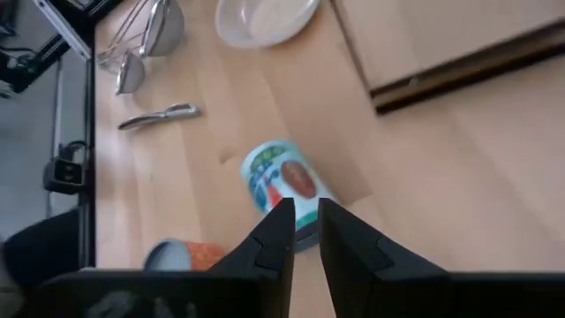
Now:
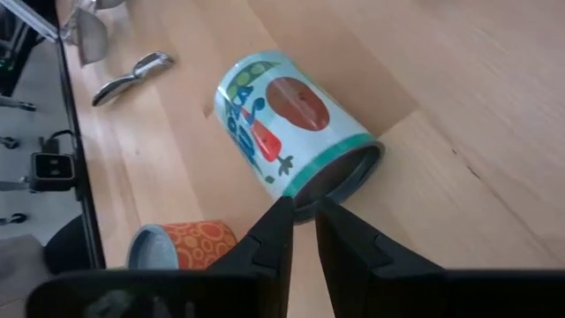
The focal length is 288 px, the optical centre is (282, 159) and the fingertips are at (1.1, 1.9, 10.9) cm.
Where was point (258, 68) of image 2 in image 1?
[277, 150]
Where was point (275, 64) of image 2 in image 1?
[288, 149]
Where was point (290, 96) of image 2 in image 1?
[295, 173]
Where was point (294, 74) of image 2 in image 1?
[299, 159]
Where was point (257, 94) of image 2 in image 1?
[274, 167]
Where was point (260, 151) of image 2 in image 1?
[271, 204]
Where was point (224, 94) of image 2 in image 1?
[251, 160]
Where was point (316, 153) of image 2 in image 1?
[306, 213]
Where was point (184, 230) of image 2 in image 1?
[196, 248]
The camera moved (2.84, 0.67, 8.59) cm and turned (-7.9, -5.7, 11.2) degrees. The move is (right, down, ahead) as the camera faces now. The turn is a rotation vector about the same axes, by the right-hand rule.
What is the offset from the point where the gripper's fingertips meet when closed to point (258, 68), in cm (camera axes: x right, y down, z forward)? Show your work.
In image 1: (277, 150)
Lens distortion: small
Without the rotation = (277, 150) rotated by (7.9, 5.7, -11.2) degrees = (300, 108)
Parallax in x = 300 - 258 = 42 px
Pixels from centre = 300 - 282 = 18 px
Depth = (focal length · move right - pixels from centre · move ahead) / parallax = (288 · 2.84 - 18 · 8.59) / 42 = (817.92 - 154.62) / 42 = 663.3 / 42 = 15.8 cm
Right of the camera = (x - centre x) · depth / focal length = (258 - 282) · 15.8 / 288 = -1.3 cm
Down from the camera = (y - centre y) · depth / focal length = (68 - 159) · 15.8 / 288 = -5.0 cm
From the fingertips = (right, down, depth) - fingertips = (-1.3, -5.0, 15.8) - (1.1, 1.9, 10.9) = (-2.4, -6.9, 4.9) cm
Between the fingers? no
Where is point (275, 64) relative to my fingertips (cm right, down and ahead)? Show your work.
In image 1: (288, 149)
Lens distortion: small
Without the rotation = (288, 149) rotated by (7.9, 5.7, -11.2) degrees = (311, 105)
Parallax in y = 105 - 64 = 41 px
Pixels from centre = 105 - 159 = -54 px
Depth = (focal length · move down - pixels from centre · move ahead) / parallax = (288 · 0.67 - (-54) · 8.59) / 41 = (192.96 - (-463.86)) / 41 = 656.82 / 41 = 16.0 cm
Right of the camera = (x - centre x) · depth / focal length = (275 - 282) · 16.0 / 288 = -0.4 cm
Down from the camera = (y - centre y) · depth / focal length = (64 - 159) · 16.0 / 288 = -5.3 cm
From the fingertips = (right, down, depth) - fingertips = (-0.4, -5.3, 16.0) - (1.1, 1.9, 10.9) = (-1.5, -7.2, 5.1) cm
Between the fingers? no
